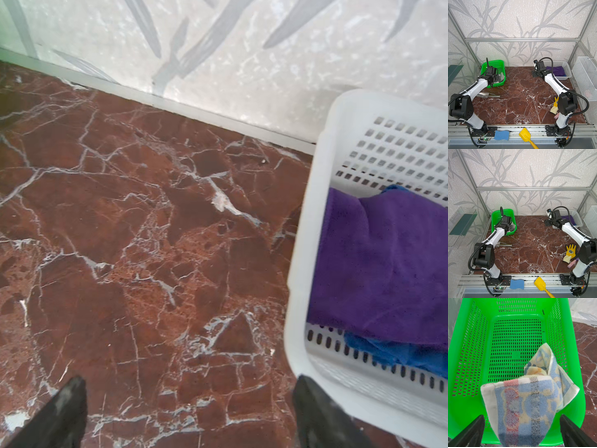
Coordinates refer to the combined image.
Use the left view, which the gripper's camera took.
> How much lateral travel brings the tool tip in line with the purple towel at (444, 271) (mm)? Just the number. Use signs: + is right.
258
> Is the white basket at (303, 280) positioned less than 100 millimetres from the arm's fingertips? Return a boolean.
false
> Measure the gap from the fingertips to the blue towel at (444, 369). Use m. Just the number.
0.310
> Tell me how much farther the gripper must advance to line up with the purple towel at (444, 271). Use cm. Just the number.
16.5
